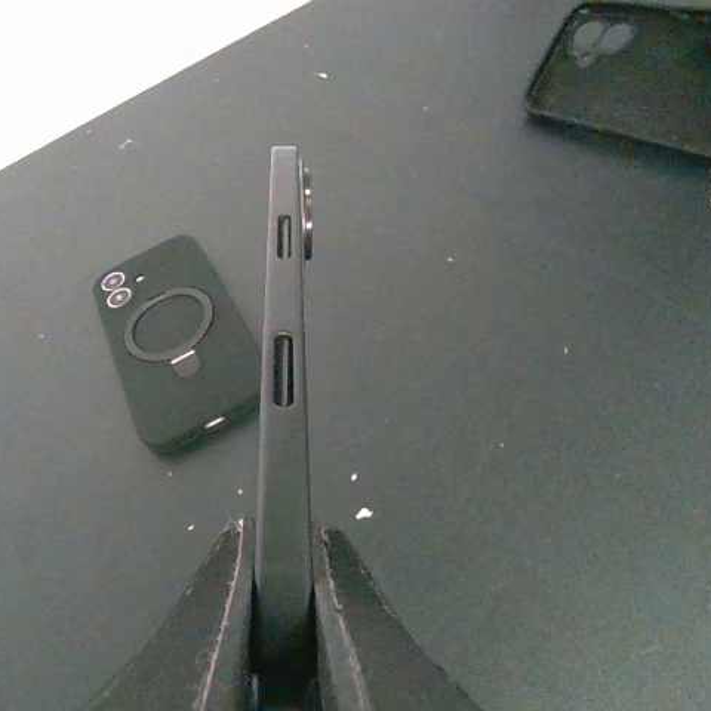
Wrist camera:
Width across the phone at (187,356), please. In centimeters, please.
The phone at (187,356): about 7.3 cm.
